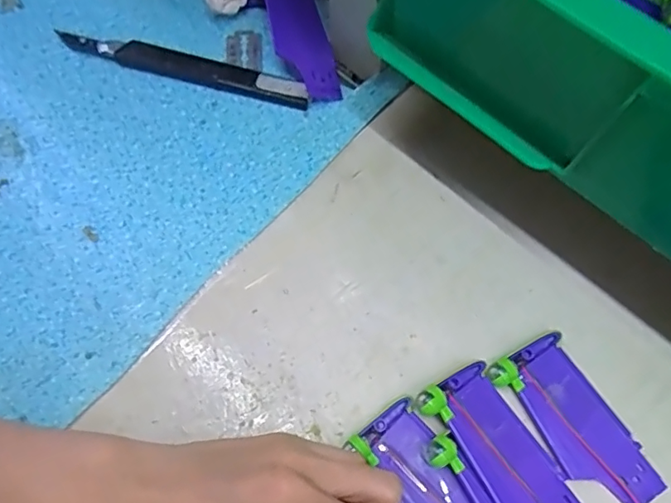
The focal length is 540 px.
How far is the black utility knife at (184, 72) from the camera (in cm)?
32.8
